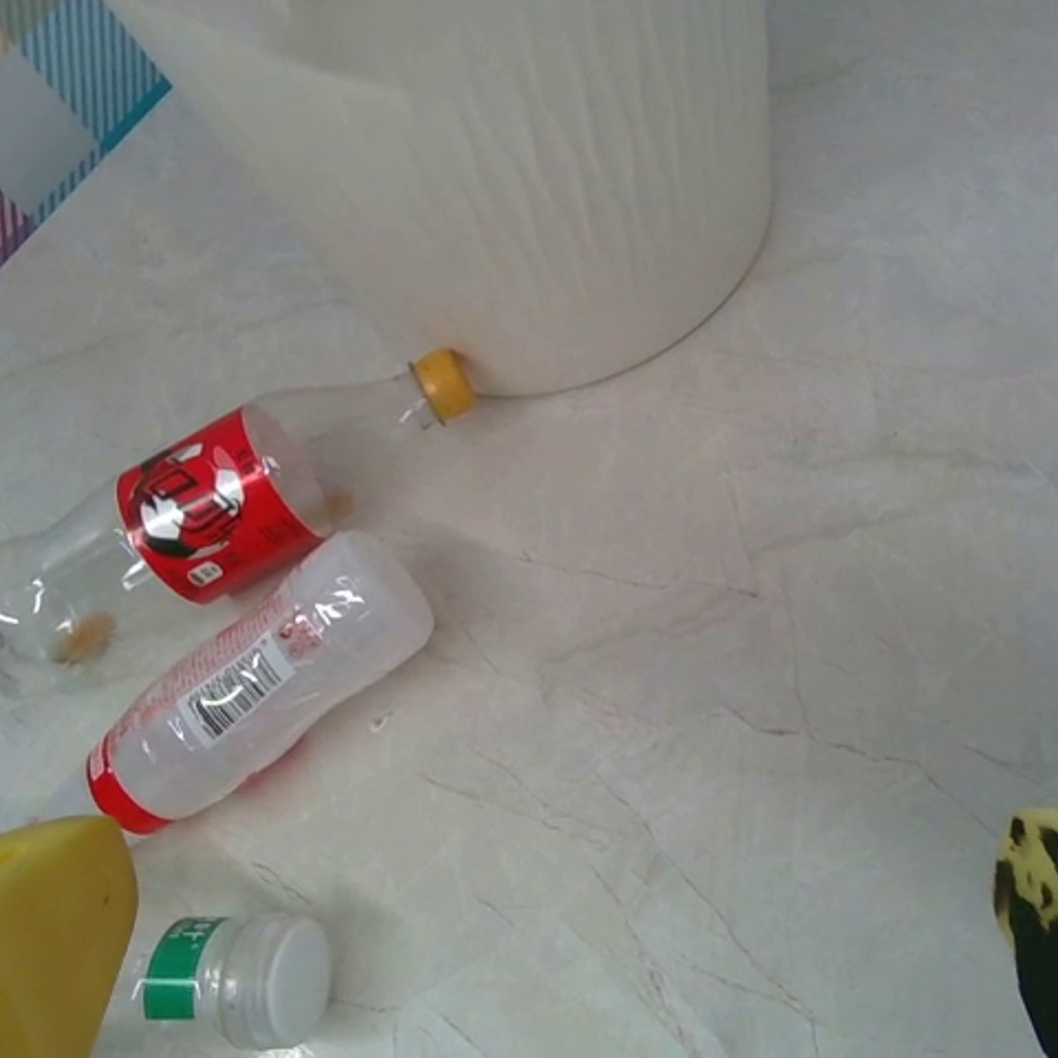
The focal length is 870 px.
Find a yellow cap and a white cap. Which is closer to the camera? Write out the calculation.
Yellow cap: pixel (441, 380), depth ~ 37.6 cm
White cap: pixel (276, 975), depth ~ 27.6 cm
Comparison: 27.6 < 37.6
Closer: white cap
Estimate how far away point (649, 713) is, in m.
0.323
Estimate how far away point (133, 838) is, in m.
0.351
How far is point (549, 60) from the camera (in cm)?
26.9
